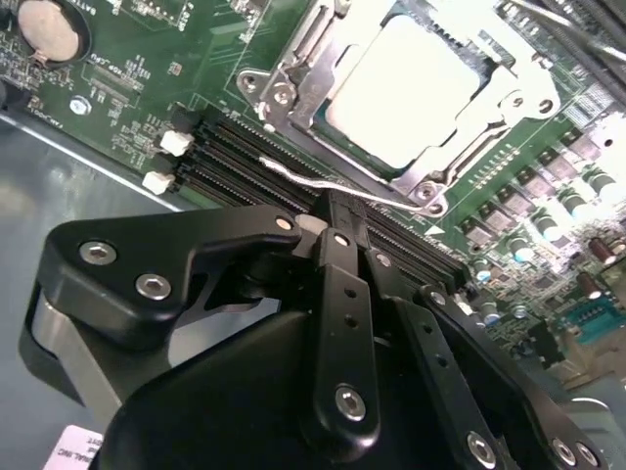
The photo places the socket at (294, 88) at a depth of 140 mm.
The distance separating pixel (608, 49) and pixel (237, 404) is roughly 159 mm.
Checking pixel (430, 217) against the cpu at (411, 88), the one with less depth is the cpu at (411, 88).
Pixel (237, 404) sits 63 mm from the camera.
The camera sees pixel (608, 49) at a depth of 130 mm.
